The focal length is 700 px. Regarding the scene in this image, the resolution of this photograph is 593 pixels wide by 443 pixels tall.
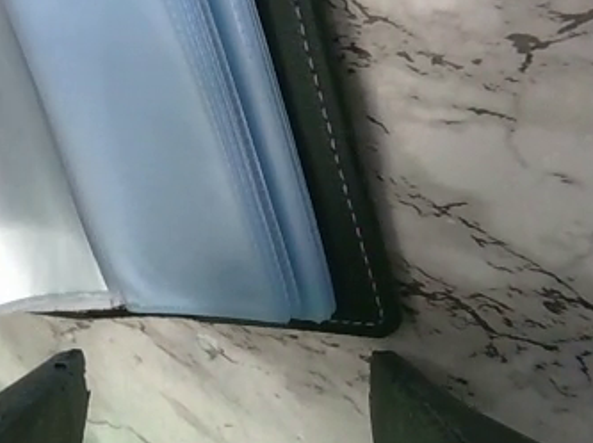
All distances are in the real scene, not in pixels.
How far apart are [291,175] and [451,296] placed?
3.8 cm

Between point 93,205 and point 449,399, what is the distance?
3.60 inches

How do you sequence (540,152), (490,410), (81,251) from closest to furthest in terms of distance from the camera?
1. (540,152)
2. (490,410)
3. (81,251)

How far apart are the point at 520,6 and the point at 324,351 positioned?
85 mm

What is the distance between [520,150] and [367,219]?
0.031 m

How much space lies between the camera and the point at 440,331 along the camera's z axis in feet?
0.457

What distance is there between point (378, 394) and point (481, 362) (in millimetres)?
21

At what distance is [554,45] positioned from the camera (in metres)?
0.108

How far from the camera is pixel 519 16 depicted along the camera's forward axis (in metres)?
0.109

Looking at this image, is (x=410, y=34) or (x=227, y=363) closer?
(x=410, y=34)

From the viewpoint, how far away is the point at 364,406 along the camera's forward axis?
16.0cm

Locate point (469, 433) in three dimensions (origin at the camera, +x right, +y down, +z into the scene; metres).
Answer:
(0.024, 0.029, 0.095)

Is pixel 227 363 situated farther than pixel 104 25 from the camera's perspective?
Yes

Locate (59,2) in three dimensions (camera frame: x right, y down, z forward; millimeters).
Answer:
(-49, -45, 145)

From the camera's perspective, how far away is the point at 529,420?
0.444 feet

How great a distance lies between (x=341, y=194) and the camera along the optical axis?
132 mm

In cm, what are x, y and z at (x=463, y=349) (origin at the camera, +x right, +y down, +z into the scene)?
(3.3, 2.5, 13.8)

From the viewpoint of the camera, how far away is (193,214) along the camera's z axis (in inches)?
5.62

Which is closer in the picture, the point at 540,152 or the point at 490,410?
the point at 540,152

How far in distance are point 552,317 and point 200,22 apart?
0.269 ft

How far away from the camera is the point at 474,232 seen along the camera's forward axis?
127 millimetres

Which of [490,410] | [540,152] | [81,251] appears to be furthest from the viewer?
[81,251]

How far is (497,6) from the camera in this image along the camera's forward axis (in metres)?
0.110
